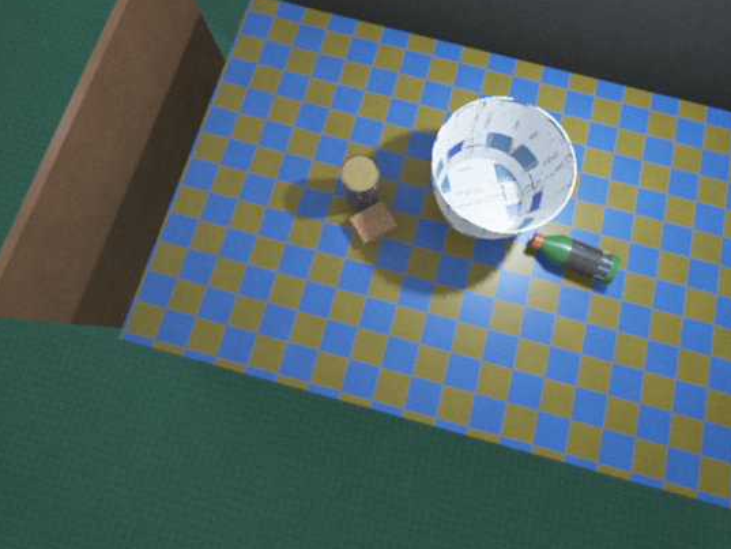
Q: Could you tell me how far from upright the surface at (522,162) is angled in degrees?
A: 13°
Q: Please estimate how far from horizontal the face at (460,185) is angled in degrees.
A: 0°
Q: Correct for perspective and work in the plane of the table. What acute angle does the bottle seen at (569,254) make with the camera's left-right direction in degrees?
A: 23°
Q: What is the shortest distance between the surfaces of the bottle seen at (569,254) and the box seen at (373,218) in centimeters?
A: 24.8 cm
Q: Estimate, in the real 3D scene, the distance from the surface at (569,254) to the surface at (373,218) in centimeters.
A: 35.6 cm
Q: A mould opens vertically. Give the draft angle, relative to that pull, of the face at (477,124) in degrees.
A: 9°
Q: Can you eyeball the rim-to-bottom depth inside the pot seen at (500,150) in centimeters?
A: 18.0 cm
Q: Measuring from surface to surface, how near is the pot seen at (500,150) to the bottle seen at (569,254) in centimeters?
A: 3.0 cm
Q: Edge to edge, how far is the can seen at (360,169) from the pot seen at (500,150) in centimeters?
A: 9.0 cm
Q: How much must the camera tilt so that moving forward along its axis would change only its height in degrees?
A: 9°
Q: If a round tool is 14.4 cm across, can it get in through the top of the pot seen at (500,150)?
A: yes
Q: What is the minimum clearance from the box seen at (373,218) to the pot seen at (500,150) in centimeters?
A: 8.4 cm
